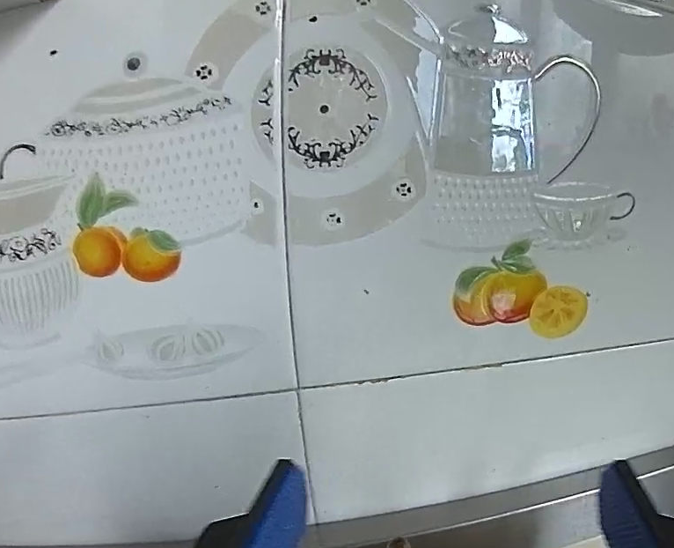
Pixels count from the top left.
[request] Out of the point at (x=14, y=112) and the point at (x=609, y=226), which is closer in?
[reply] The point at (x=14, y=112).
[request] Out of the point at (x=270, y=396) and the point at (x=65, y=63), which is closer in?
[reply] The point at (x=65, y=63).
[request] Give me the depth of the point at (x=136, y=250). (in inches)
[reply] 11.5 inches.
[request] How far into the scene is the point at (x=494, y=321), counting from the camera, in inches?
[reply] 13.2 inches.
